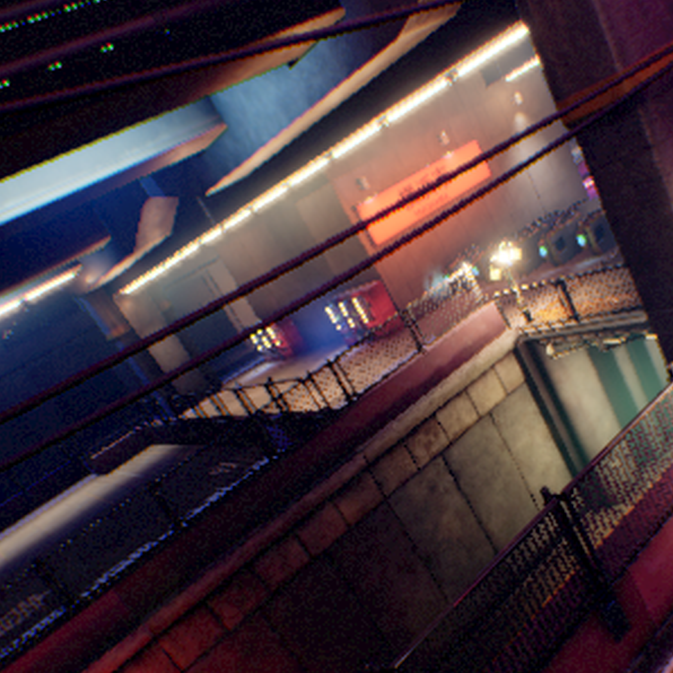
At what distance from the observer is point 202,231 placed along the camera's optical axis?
25.3 m

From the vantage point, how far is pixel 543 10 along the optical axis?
10.5 metres

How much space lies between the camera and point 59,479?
116 ft

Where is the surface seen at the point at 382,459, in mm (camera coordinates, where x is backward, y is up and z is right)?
(-17766, -3102, 1185)

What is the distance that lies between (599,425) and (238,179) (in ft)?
39.4

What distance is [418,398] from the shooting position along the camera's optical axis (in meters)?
18.7

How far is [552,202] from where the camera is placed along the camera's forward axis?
3270 centimetres

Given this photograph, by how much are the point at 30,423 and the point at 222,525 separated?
3271cm

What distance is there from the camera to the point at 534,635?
653cm

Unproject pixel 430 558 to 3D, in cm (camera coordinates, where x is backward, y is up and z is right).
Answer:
(-1810, -583, 244)

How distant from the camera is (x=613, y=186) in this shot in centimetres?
1094

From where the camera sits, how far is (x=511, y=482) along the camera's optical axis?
64.5ft

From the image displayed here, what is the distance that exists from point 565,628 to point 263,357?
3602cm

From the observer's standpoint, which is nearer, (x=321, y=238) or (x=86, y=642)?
(x=86, y=642)

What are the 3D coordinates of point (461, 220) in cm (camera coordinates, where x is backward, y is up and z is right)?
(-3020, 455, 525)

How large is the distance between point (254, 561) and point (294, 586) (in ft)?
3.91

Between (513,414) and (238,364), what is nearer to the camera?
(513,414)

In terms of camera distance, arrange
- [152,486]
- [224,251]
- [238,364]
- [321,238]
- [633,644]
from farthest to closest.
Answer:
1. [238,364]
2. [224,251]
3. [321,238]
4. [152,486]
5. [633,644]

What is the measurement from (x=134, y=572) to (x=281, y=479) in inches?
143

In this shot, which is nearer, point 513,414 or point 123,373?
point 513,414

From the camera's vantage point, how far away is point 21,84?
10.5m

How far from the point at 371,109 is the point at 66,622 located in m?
11.8

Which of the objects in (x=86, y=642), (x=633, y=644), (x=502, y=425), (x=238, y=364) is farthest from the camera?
(x=238, y=364)
